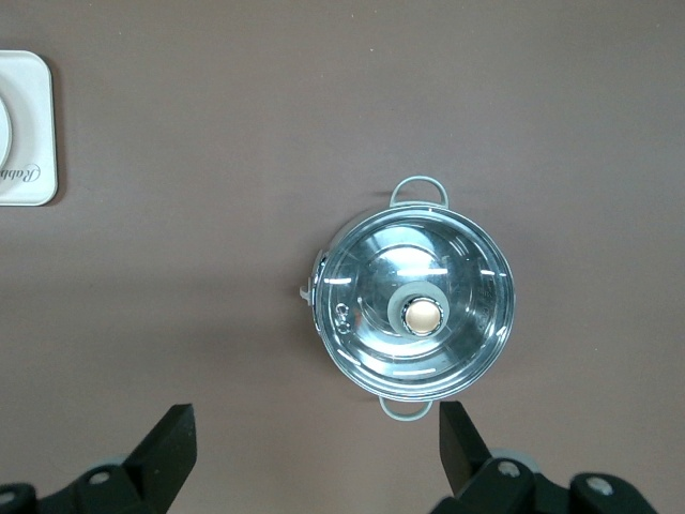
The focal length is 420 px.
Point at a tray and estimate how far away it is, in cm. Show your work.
Pixel: (27, 129)
Opposite edges: (29, 51), (29, 206)
Apparent span = 206 - 51 = 155 px
Real span ≈ 21.8 cm
Depth = focal length * real span / apparent span = 420 * 21.8 / 155 = 59.1 cm
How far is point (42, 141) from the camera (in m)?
0.595
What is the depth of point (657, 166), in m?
0.603
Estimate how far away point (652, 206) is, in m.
0.609
